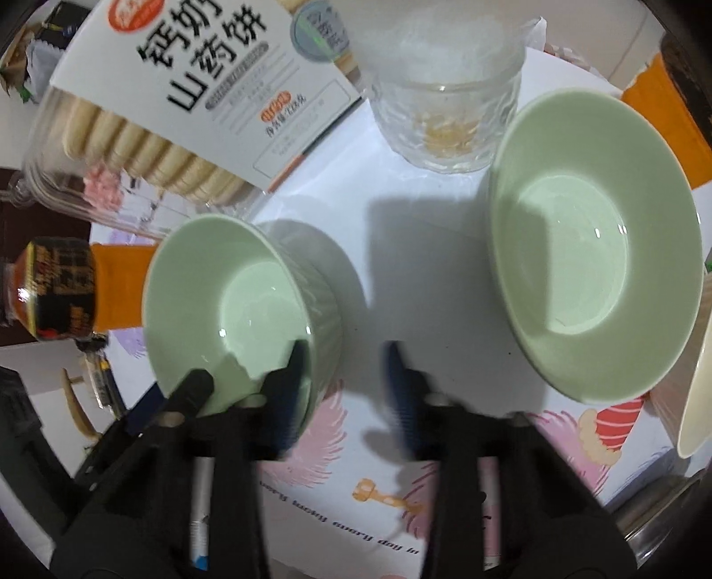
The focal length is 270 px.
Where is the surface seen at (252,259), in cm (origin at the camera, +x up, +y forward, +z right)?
(1.1, 15.4, -5.3)

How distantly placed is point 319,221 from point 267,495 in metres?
0.227

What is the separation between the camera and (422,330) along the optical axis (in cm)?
13.4

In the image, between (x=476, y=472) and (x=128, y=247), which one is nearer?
(x=476, y=472)

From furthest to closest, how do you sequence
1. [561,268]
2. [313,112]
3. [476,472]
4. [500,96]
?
[313,112]
[561,268]
[500,96]
[476,472]

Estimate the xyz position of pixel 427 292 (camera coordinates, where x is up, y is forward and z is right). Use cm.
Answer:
(-0.6, 13.3, 4.2)

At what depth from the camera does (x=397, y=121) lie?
102 mm

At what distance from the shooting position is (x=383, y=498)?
14.1 centimetres

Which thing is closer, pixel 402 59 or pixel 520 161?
pixel 402 59

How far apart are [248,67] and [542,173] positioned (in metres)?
0.151

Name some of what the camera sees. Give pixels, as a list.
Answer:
- clear glass (445, 98)
- cream bowl (699, 392)

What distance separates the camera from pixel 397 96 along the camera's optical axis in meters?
0.083

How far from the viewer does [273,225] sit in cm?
16.3

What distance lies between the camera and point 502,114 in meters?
0.085

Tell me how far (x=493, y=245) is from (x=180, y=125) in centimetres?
13.4

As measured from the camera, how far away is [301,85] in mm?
114

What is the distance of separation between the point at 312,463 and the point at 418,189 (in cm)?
18.6

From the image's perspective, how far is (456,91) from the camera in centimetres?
7.0
